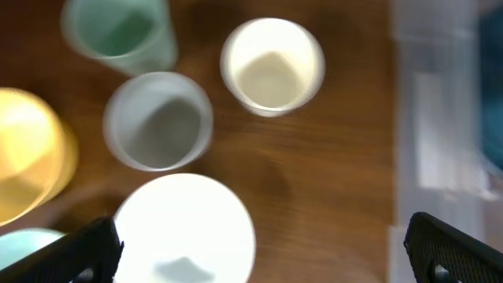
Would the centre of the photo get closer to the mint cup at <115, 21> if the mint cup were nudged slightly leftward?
no
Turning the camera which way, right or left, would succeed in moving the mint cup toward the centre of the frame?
left
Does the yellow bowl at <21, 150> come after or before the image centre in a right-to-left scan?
after
